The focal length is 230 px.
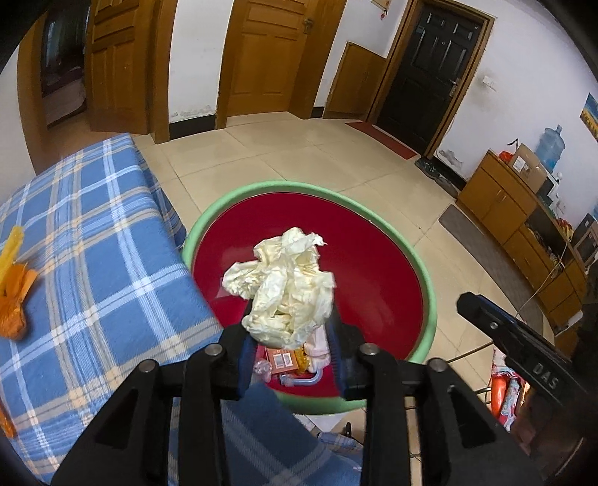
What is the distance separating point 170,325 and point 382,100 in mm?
3008

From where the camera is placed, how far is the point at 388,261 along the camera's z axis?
268 millimetres

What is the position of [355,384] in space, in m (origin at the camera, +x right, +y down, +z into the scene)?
(0.019, 0.044, 0.063)

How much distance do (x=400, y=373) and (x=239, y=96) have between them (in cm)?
201.8

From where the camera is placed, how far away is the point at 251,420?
99 millimetres

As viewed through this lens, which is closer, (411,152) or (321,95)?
(321,95)

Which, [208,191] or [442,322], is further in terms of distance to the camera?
[208,191]

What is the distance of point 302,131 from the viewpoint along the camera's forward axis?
173.1 centimetres

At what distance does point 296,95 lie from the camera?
6.091ft

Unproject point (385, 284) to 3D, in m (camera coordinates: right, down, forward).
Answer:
(0.111, 0.046, 0.270)

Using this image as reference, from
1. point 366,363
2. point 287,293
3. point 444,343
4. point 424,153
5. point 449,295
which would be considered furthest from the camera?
point 424,153

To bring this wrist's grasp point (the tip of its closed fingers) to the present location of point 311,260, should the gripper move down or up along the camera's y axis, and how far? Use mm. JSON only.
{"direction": "up", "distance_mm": 28}

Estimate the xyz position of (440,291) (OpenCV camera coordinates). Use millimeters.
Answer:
(715, 216, 965)

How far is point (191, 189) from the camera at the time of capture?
1014 millimetres

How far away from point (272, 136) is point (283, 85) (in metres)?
0.701

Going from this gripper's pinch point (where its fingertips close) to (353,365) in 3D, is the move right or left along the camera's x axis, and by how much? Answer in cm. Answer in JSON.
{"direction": "right", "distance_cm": 2.0}

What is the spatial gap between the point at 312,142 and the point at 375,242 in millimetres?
1556

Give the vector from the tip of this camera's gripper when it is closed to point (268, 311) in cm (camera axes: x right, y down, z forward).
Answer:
(-1.1, -0.8, -3.7)

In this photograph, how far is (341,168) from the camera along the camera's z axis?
4.778ft

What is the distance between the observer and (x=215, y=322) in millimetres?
133

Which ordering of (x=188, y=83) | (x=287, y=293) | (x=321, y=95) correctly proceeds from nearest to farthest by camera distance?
1. (x=287, y=293)
2. (x=188, y=83)
3. (x=321, y=95)

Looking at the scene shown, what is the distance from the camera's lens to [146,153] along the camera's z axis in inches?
44.71

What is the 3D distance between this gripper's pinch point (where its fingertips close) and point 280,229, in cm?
17.7

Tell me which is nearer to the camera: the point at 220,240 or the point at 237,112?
the point at 220,240

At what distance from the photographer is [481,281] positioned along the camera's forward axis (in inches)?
43.52

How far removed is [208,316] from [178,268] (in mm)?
42

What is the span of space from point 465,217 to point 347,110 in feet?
5.538
